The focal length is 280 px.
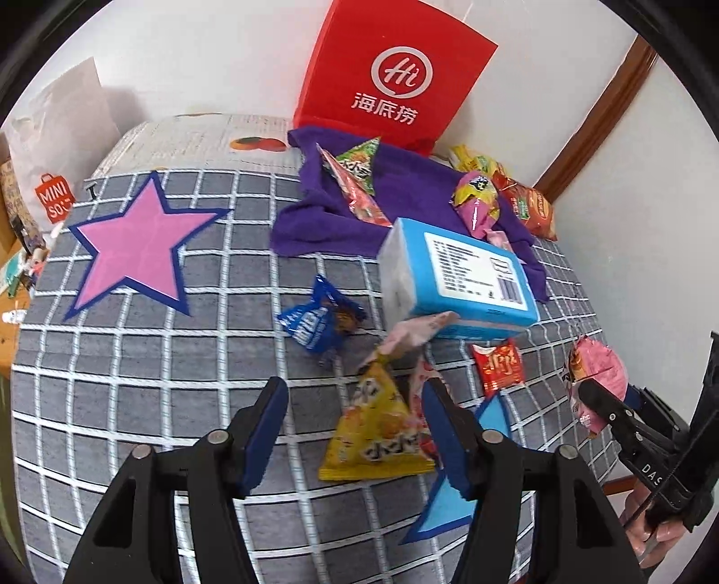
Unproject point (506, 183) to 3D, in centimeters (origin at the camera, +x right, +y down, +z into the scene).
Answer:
(28.7, -24.5, 42.5)

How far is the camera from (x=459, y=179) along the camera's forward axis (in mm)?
403

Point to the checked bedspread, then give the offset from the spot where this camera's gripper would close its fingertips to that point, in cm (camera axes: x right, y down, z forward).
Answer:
[135, 404], offset (-14.7, 2.7, 0.4)

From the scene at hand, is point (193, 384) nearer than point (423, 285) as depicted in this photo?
Yes

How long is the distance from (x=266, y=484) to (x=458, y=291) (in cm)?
19.6

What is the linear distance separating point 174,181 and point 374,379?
0.290 meters

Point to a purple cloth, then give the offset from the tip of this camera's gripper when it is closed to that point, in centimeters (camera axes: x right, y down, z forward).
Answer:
[405,198], offset (6.9, -19.0, 21.9)

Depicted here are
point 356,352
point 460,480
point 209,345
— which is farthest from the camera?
point 356,352

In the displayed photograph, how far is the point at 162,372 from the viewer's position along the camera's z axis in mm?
154

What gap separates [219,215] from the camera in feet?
0.773

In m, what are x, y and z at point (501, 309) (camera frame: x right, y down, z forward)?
(0.129, -0.003, 0.219)

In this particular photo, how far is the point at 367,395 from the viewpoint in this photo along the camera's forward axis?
148mm

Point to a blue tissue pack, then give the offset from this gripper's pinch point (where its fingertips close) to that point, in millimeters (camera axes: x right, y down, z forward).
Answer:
(459, 279), offset (85, -62, 83)

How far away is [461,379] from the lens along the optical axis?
236 mm

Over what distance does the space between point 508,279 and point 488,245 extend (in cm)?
4.2

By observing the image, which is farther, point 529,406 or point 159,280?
point 529,406

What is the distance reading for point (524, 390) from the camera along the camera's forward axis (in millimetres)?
256

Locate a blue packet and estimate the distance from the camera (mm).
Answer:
(315, 328), 193 mm

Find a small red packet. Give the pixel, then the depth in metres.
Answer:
[499,366], 0.235 metres

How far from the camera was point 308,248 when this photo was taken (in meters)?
0.244

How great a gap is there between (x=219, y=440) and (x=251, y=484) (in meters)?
0.016

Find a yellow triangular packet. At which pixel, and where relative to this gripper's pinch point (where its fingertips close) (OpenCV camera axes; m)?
[378,431], offset (0.014, 0.033, 0.016)

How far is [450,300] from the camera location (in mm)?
200
